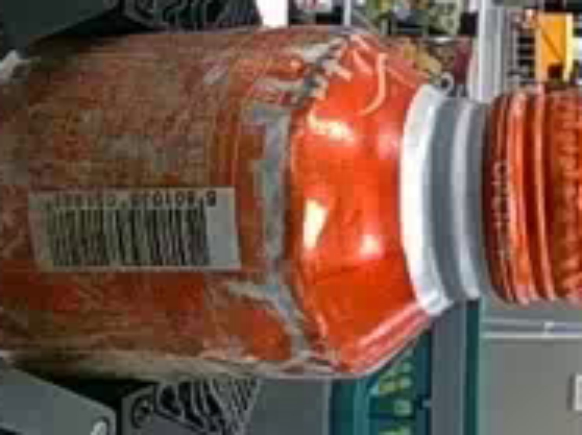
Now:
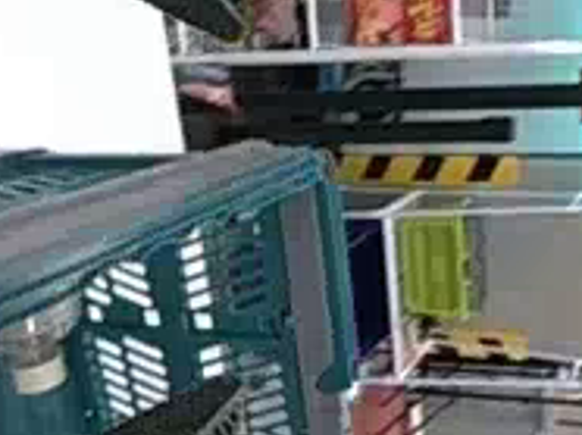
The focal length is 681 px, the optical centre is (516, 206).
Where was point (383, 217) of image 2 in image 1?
hidden
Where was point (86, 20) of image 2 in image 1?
hidden
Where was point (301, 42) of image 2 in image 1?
hidden
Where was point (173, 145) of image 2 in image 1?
hidden
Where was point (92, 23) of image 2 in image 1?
hidden
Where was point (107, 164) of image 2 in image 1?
hidden
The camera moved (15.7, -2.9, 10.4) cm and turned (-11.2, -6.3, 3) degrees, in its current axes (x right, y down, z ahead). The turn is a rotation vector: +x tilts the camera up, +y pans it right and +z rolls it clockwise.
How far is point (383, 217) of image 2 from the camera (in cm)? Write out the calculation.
Same point in image 1: hidden, so can't triangulate
Depth by eye ~ 202.0 cm
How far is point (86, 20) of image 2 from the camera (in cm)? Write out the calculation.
Same point in image 1: hidden, so can't triangulate
Depth by eye ~ 57.9 cm
